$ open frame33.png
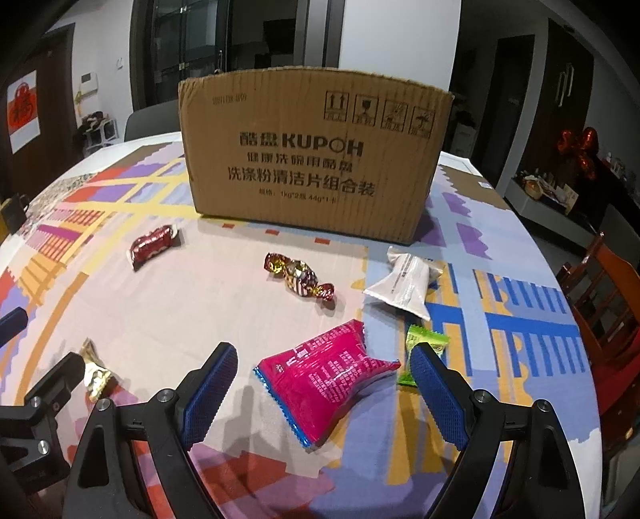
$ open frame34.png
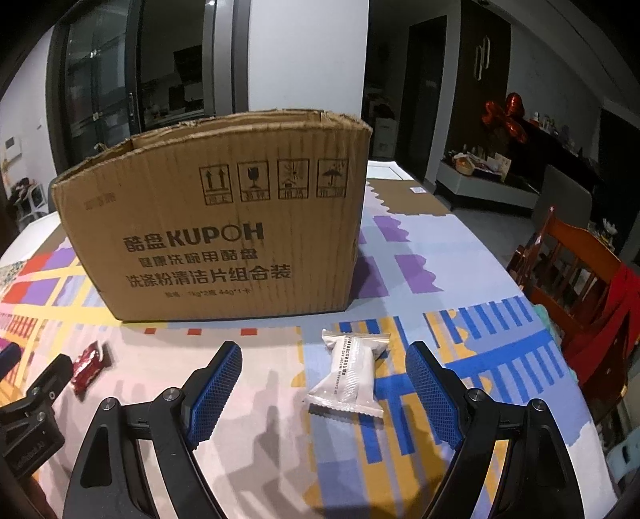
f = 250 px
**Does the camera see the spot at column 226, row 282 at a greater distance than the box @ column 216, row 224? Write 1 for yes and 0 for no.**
1

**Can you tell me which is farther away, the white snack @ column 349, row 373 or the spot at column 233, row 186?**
Looks like the white snack @ column 349, row 373.

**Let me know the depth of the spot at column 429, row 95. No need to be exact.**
Approximately 204 cm.

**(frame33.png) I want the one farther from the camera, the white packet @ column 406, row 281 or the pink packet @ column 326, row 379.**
I'd go with the white packet.

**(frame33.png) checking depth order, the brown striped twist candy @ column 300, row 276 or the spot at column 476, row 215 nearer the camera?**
The brown striped twist candy @ column 300, row 276 is in front.

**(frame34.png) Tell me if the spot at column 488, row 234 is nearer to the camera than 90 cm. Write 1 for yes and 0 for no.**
0

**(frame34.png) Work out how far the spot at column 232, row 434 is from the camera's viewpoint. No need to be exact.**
13 cm, roughly.

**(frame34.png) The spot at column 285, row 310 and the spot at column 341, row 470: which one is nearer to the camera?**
The spot at column 341, row 470.

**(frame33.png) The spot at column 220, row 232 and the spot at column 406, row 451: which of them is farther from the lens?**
It would be the spot at column 220, row 232.

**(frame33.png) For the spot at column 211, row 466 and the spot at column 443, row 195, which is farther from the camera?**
The spot at column 443, row 195 is the farther one.

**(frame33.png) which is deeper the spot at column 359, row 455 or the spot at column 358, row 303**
That would be the spot at column 358, row 303.

